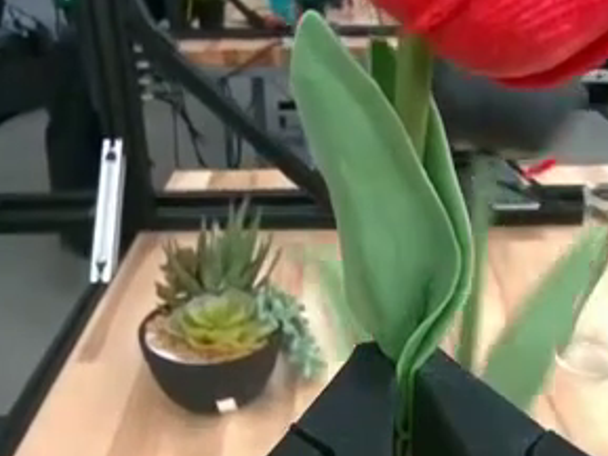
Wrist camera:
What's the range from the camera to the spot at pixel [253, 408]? Approx. 49.5 cm
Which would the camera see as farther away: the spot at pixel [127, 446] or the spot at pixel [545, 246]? The spot at pixel [545, 246]
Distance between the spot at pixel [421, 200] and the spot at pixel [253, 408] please Approx. 41.5 cm
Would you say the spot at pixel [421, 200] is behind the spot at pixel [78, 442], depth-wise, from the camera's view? No
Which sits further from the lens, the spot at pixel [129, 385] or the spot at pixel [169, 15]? The spot at pixel [169, 15]
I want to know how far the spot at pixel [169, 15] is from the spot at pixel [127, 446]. Approx. 152.6 cm
